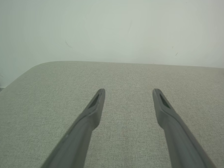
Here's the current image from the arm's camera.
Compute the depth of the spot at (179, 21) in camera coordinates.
50.8 centimetres.
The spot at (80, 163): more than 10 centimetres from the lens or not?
No.
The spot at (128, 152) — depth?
19.5 centimetres.
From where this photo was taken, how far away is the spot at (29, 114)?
26.5 centimetres.
